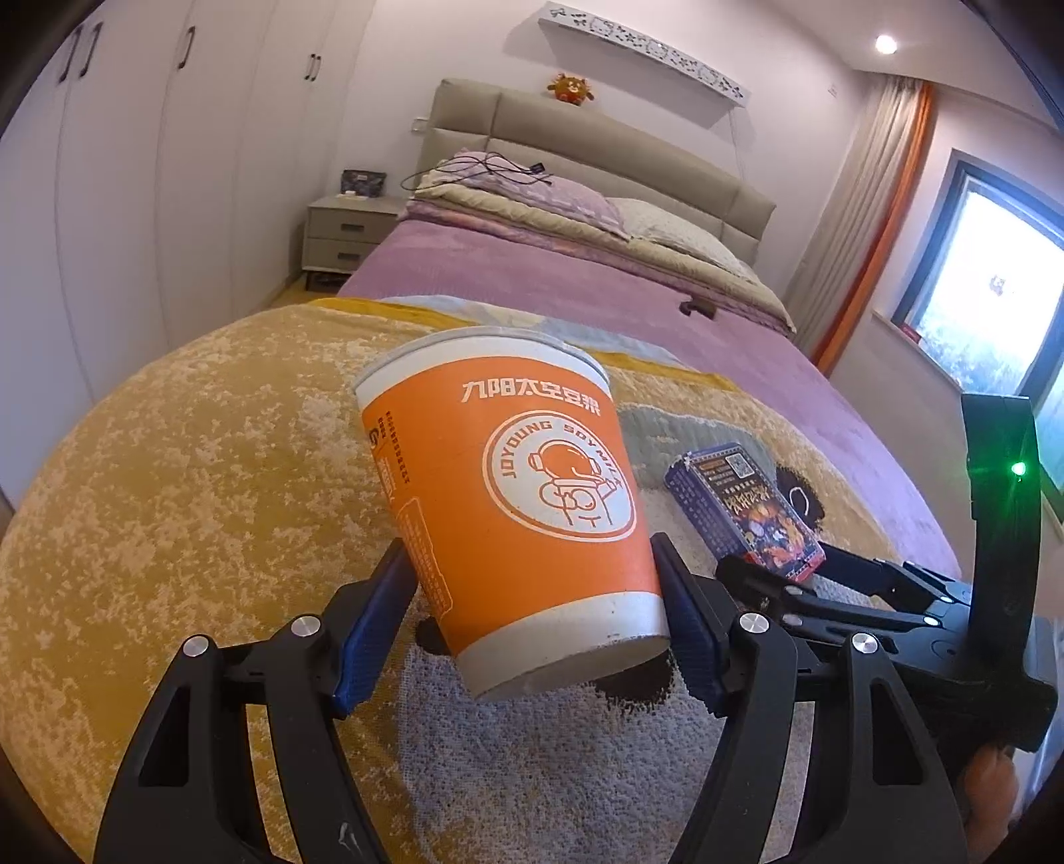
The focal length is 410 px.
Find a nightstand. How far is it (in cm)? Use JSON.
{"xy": [346, 233], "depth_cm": 158.2}
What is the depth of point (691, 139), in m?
1.671
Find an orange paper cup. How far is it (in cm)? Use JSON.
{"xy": [513, 506], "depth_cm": 8.8}
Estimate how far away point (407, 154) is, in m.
1.657
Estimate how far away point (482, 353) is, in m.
0.104
